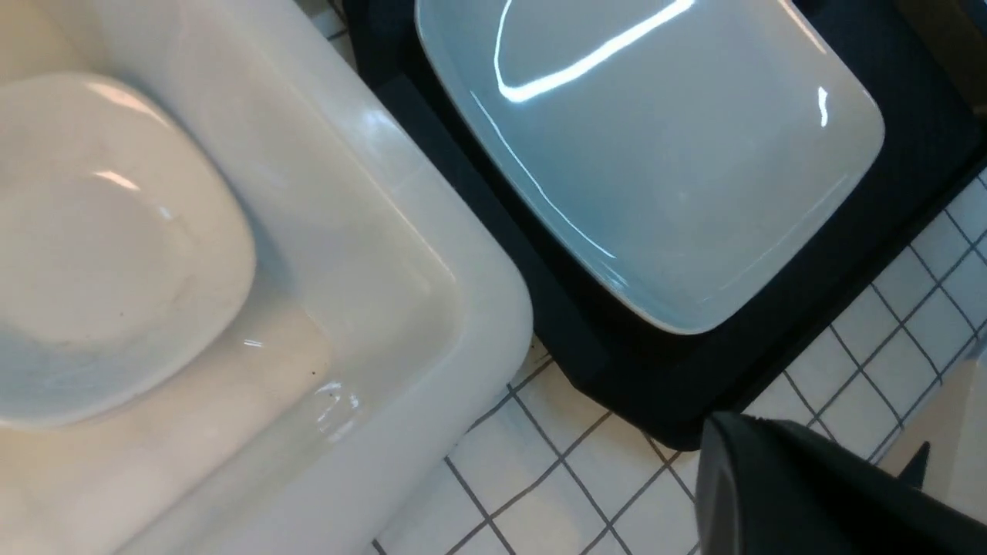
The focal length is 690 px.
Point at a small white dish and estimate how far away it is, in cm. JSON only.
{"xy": [100, 247], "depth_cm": 27.9}
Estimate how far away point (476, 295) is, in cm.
19.5
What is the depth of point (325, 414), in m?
0.31
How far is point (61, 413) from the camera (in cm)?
24.4
